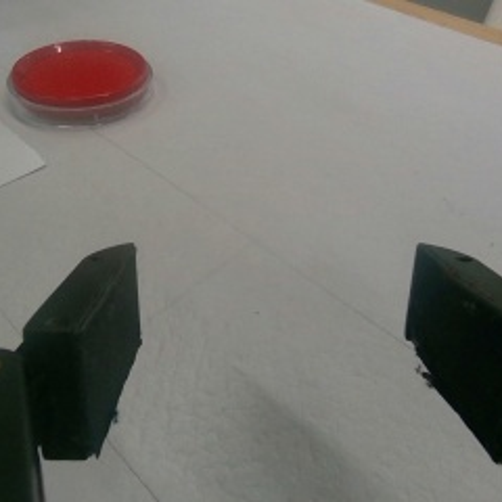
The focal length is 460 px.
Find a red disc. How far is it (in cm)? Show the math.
Pixel: (78, 74)
Endpoints: (11, 74), (149, 74)
Apparent span = 149 - 11 = 138 px
Physical span ~ 7.6 cm
Depth = focal length * physical span / apparent span = 460 * 7.6 / 138 = 25.3 cm
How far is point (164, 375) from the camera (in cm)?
14.7
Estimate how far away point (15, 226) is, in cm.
19.0
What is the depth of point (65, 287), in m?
0.08
